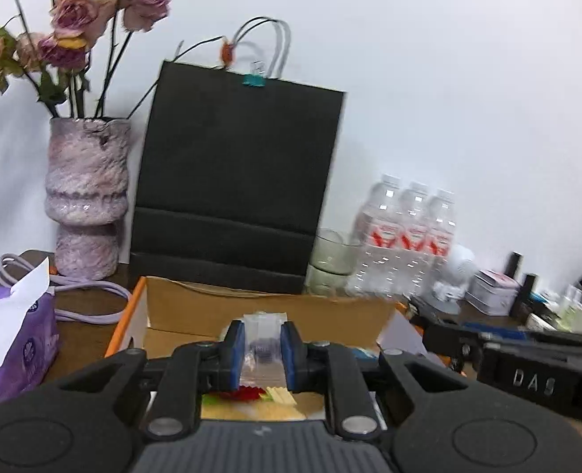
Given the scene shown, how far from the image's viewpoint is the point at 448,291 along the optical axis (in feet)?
2.067

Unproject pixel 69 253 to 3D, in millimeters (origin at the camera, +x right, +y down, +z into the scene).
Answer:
(-326, 23, 410)

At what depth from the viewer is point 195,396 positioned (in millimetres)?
69

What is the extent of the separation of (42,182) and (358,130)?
22.47 inches

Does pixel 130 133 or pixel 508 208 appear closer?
pixel 130 133

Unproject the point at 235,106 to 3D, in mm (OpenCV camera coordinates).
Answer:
(-70, -172, 410)

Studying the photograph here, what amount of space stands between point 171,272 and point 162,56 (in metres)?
0.345

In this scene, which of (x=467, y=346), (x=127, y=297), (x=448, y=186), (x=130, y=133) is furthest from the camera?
(x=448, y=186)

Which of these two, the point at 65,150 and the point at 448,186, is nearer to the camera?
the point at 65,150

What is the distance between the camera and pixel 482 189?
2.082 feet

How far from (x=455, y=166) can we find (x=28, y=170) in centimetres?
82.2

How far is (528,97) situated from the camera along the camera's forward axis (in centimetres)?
58.8

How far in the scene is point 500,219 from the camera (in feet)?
2.192

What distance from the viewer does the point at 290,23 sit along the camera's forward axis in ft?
1.549

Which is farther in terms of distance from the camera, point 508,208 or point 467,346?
point 508,208

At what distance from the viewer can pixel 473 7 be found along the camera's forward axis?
50.4cm

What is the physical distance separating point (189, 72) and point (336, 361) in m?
0.413

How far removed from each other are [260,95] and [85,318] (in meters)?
0.363

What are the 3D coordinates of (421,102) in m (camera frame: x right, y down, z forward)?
(0.248, -0.251, 0.553)

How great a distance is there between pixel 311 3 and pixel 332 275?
0.471 metres

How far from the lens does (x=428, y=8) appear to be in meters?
0.495

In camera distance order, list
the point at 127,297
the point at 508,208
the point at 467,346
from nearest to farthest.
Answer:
1. the point at 467,346
2. the point at 127,297
3. the point at 508,208

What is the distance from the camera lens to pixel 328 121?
421 mm
